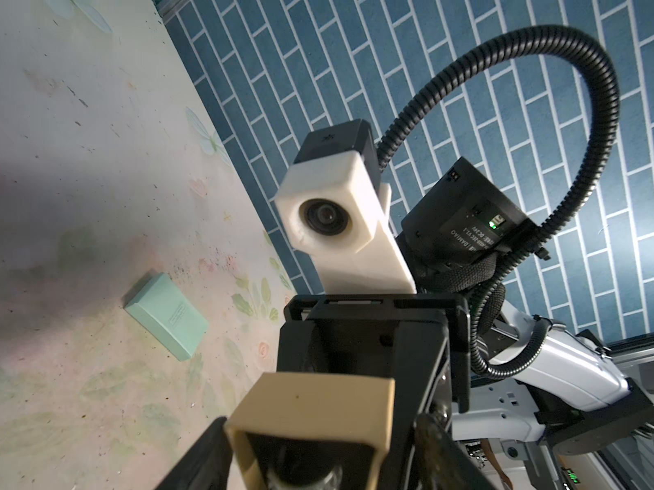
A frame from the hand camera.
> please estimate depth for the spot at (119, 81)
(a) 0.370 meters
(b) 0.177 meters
a
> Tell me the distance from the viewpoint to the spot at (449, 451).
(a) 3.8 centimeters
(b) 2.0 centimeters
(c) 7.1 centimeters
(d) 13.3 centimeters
c
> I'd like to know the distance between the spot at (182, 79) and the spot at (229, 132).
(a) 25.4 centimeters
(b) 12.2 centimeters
b
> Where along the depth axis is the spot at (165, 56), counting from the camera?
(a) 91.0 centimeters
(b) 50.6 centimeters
b
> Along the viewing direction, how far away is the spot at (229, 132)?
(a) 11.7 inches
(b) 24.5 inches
b
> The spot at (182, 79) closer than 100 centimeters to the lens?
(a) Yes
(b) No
a
